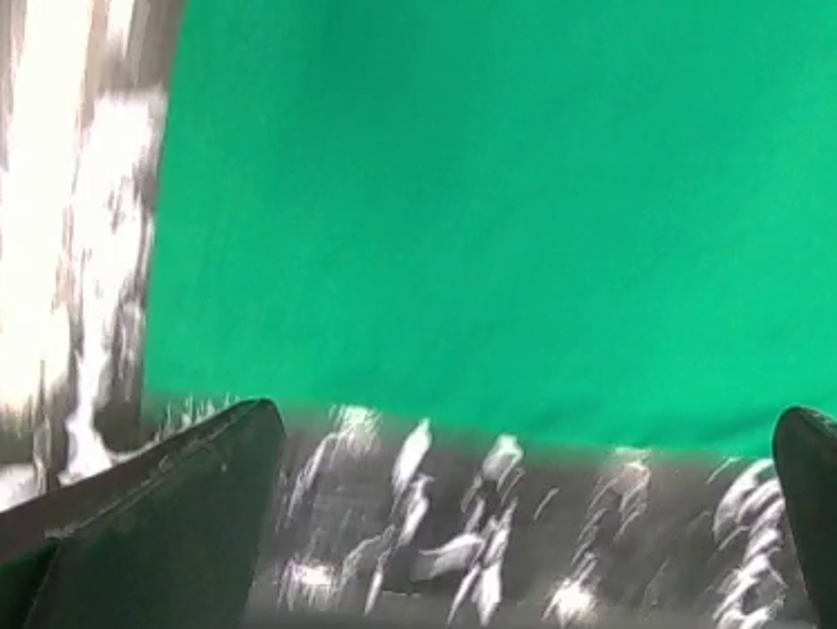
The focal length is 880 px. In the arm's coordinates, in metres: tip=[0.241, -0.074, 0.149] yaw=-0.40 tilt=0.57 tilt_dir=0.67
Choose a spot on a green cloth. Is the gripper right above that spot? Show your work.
Green cloth: pixel (627, 106)
Going straight down, the gripper lands at: (406, 228)
Offset right in the image ≈ 0.069 m
Offset up in the image ≈ 0.036 m
Image right, in the arm's axes = (cos(yaw), sin(yaw)) = (cos(-0.40), sin(-0.40)) = (0.921, -0.389)
Image up, in the arm's axes = (-sin(yaw), cos(yaw)) = (0.389, 0.921)
Move = offset right × image right + offset up × image up = 0.069 × (0.921, -0.389) + 0.036 × (0.389, 0.921) = (0.078, 0.006) m
Target = tip + move = (0.241, -0.074) + (0.078, 0.006) = (0.319, -0.068) m
Length of the move = √(0.078² + 0.006²) = 0.078 m
Lined up (within 0.02 m)? 0.078 ≥ 0.02, so no
